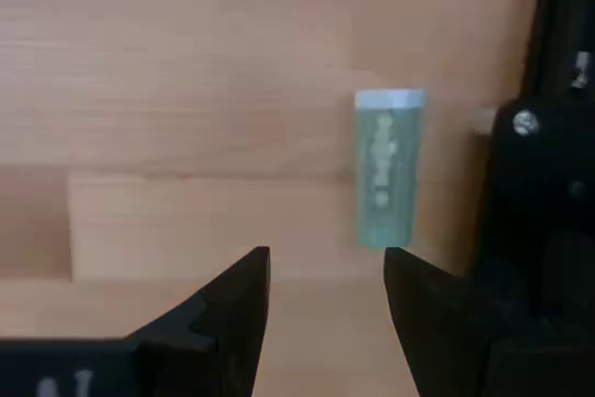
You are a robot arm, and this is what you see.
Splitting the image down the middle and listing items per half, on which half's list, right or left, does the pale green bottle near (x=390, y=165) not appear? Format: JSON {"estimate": "left"}
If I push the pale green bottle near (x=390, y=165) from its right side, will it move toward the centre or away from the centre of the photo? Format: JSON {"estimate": "toward the centre"}
